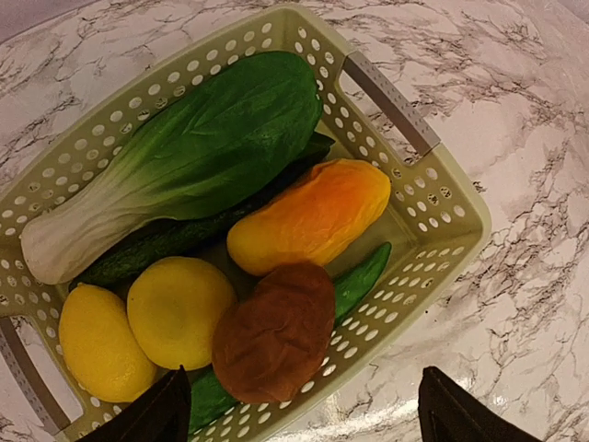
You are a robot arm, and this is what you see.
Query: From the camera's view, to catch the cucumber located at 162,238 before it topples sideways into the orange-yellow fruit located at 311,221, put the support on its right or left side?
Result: Right.
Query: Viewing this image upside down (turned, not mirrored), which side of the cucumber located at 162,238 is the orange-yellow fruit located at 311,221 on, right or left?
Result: Left.
